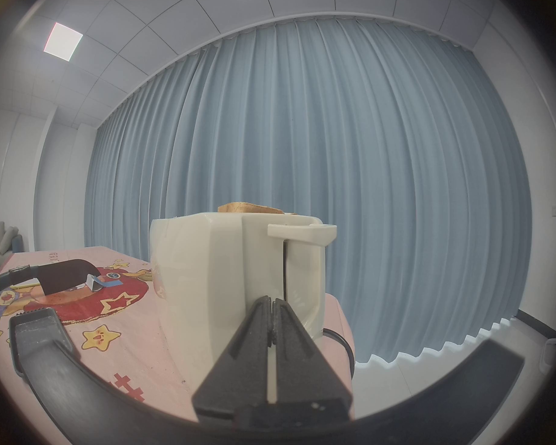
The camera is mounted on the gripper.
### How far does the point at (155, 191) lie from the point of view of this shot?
106 centimeters

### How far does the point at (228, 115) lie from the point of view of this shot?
90 centimeters

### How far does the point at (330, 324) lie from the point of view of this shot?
21 centimeters

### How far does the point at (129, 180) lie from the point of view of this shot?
121 centimeters

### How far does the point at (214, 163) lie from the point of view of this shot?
89 centimeters

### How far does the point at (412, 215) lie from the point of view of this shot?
69 centimeters

